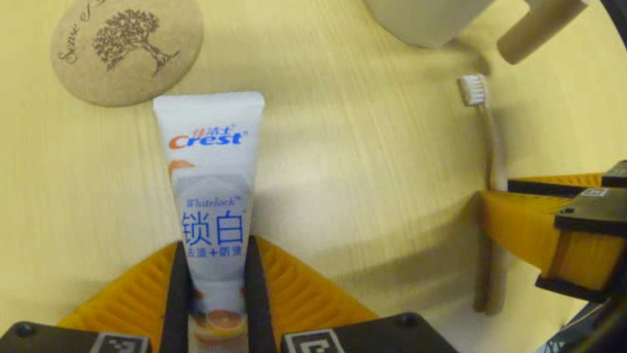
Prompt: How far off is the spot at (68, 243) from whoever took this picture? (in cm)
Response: 13.2 centimeters

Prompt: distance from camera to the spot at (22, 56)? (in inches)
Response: 5.0 inches

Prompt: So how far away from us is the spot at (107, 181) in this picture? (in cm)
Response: 14.3 centimeters

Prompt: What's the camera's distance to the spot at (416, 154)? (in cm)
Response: 19.7 centimeters

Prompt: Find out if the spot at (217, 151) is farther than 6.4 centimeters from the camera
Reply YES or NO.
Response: YES

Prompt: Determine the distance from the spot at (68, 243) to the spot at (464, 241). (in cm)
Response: 23.7 centimeters

